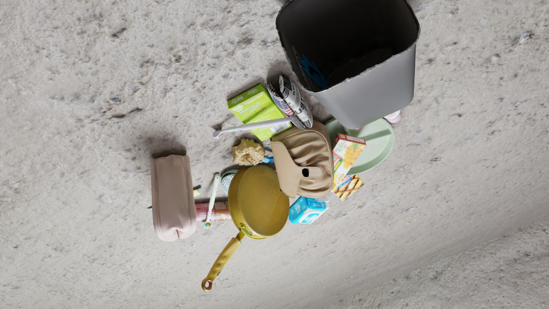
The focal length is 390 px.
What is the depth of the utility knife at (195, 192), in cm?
110.9
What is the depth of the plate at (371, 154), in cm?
103.6
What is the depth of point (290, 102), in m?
0.812
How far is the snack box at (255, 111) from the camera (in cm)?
87.8
